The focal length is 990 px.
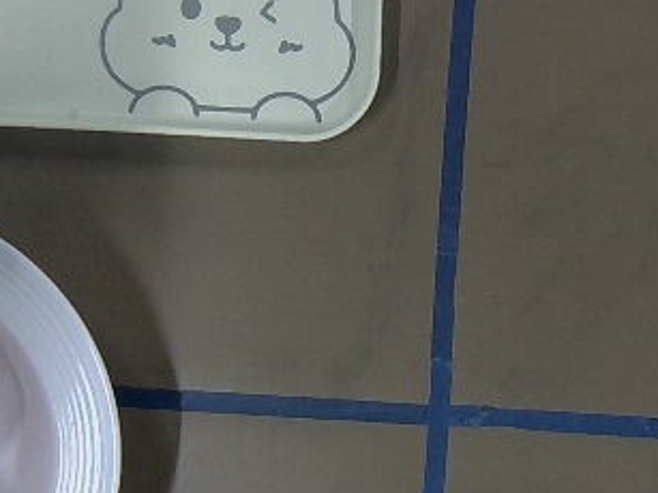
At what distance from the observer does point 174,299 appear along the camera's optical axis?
48.4cm

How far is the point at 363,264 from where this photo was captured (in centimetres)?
47.6

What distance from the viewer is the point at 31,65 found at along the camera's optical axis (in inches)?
19.46

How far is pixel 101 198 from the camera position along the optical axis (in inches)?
19.27

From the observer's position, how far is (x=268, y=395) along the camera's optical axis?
478 millimetres

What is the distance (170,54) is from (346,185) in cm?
10.1

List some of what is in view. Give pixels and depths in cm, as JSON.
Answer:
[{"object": "plate", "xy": [69, 468], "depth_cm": 46.4}]

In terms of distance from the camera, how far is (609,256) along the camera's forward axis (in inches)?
18.25

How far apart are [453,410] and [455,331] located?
3.8 centimetres

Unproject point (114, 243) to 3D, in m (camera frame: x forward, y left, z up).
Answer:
(0.488, 0.099, 0.001)

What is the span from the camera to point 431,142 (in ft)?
1.56

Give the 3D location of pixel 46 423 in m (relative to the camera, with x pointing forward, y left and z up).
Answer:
(0.471, 0.128, -0.081)

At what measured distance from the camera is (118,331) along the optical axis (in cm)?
48.6

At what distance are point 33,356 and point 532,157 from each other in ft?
0.81

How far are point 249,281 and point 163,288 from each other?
0.04 meters
